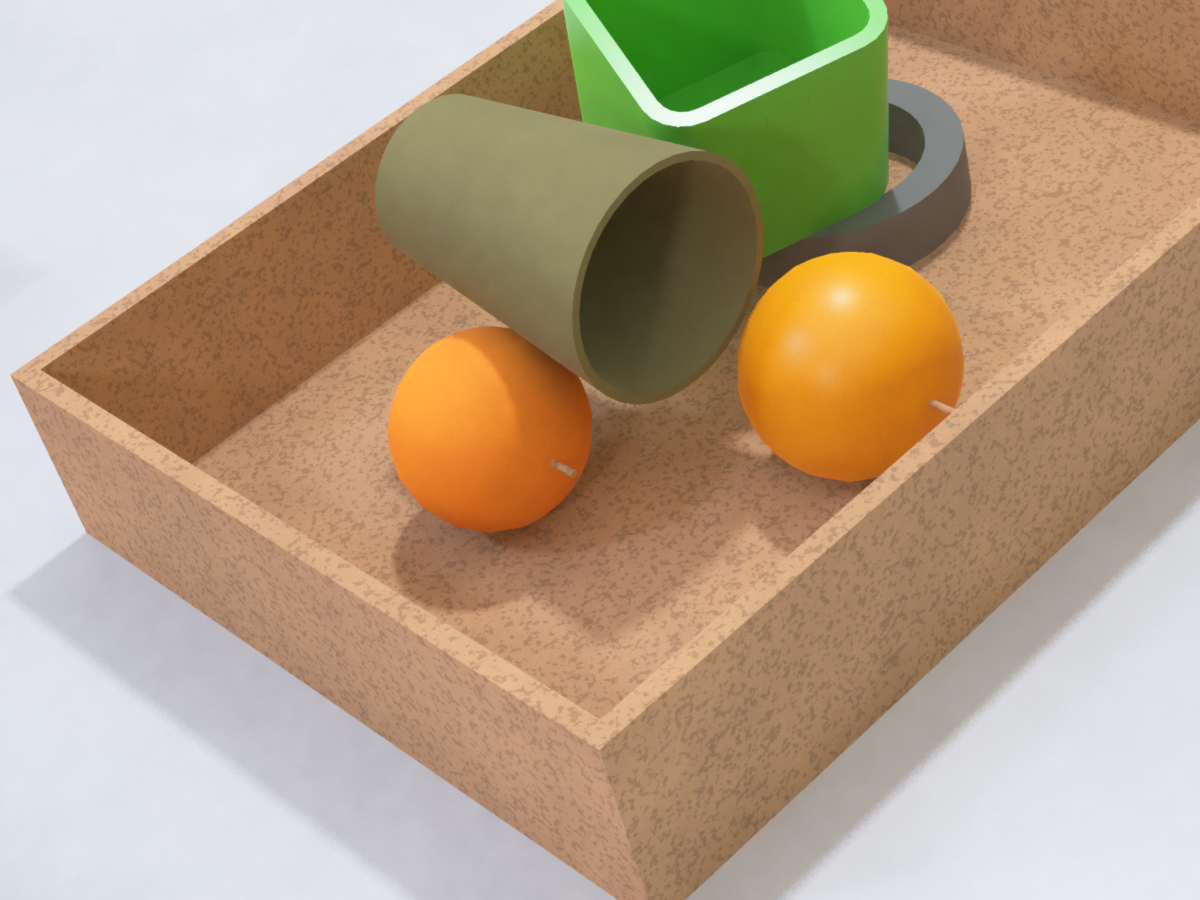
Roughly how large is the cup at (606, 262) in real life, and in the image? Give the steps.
Real size ≈ 13.1 cm
Edges: (376, 209), (751, 296)
Size in the image = √((751 − 376)² + (296 − 209)²) = 385 px
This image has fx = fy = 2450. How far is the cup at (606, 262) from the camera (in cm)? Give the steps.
Depth = focal length × real size ÷ size in the image = 2450 × 13.1 ÷ 385 = 83.4 cm
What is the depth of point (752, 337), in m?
0.79
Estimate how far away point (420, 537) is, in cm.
84.1
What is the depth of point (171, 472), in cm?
78.0
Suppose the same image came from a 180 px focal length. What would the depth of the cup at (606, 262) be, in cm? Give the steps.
Depth = focal length × real size ÷ size in the image = 180 × 13.1 ÷ 385 = 6.1 cm
